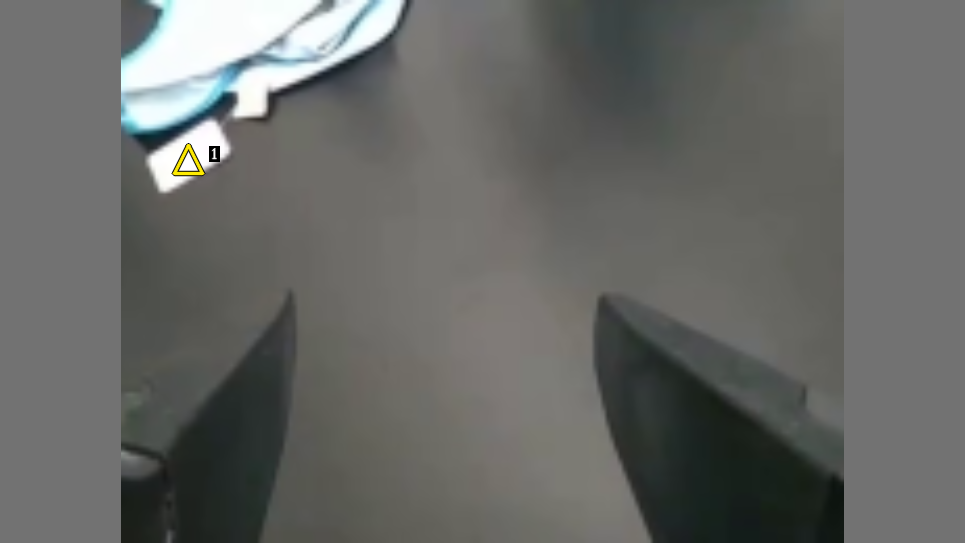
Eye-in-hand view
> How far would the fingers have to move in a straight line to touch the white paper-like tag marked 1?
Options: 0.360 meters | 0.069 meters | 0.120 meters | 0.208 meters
0.360 meters
